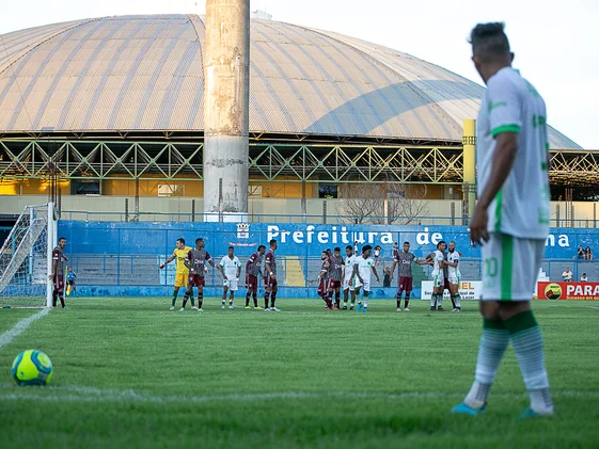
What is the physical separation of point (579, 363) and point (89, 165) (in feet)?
170

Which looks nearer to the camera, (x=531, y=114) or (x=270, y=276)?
(x=531, y=114)

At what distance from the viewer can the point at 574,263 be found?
4794 cm

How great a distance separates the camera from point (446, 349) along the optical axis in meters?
13.4

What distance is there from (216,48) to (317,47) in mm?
28622

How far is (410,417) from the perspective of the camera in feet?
20.7

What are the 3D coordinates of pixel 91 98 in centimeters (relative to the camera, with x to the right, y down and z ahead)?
(-1311, -793, 6347)

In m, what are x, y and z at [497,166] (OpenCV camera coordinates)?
(1.25, -0.36, 6.37)

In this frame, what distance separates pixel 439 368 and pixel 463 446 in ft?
16.4

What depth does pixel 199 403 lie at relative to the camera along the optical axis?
7.17 meters

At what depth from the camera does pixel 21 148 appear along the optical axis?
63.0 meters

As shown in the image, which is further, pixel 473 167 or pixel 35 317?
pixel 473 167

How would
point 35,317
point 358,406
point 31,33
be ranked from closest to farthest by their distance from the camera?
point 358,406
point 35,317
point 31,33

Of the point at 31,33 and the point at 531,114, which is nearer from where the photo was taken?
the point at 531,114

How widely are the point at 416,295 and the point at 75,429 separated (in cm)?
4083

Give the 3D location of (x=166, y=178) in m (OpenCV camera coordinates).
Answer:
(-8.22, -2.83, 62.12)

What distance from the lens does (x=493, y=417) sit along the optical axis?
6.44m

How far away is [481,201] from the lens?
6.39m

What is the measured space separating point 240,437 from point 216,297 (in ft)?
124

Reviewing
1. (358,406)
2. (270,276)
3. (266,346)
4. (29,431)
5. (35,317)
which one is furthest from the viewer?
(270,276)

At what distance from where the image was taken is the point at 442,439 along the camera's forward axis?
5.51m

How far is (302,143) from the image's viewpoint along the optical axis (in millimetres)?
62945

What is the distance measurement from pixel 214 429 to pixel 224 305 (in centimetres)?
2738
